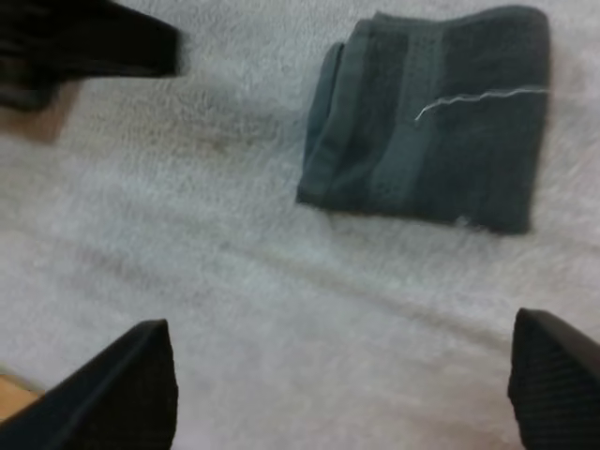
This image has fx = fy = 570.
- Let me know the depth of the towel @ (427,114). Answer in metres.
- 0.40 m
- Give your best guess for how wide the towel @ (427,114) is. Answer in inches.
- 7 in
